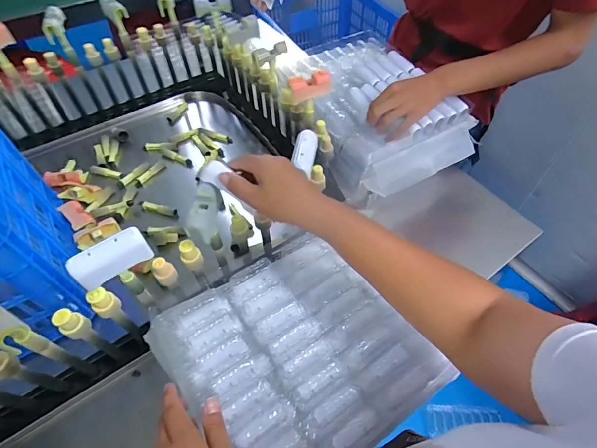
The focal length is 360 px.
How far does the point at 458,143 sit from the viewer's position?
770 millimetres

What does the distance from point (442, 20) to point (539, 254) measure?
118.4 centimetres

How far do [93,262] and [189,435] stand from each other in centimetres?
20.3

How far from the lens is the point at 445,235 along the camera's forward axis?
2.976ft

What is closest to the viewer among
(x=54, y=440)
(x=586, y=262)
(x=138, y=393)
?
(x=54, y=440)

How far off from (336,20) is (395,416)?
1.683 metres

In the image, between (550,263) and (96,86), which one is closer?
(96,86)

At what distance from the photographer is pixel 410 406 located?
430 millimetres

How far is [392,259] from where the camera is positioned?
35.8cm

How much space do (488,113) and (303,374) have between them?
700 millimetres

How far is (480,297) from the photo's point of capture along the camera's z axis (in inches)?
12.93

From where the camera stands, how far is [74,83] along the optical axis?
83.5 cm

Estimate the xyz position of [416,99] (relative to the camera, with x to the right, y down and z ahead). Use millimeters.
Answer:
(222, -233, 666)

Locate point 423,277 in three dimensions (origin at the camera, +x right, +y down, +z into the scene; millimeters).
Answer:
(122, 52, 345)

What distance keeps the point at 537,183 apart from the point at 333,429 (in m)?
1.419

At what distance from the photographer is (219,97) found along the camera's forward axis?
0.982m

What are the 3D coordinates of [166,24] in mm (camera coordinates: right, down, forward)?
(-294, -451, 843)

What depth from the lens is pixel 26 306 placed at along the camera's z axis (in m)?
0.533

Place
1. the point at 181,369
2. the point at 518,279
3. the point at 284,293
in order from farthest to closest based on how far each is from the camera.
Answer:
the point at 518,279
the point at 284,293
the point at 181,369

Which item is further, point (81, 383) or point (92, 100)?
point (92, 100)

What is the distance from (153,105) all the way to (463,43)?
77.8cm

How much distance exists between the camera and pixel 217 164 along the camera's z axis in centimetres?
44.5

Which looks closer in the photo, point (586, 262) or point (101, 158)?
point (101, 158)
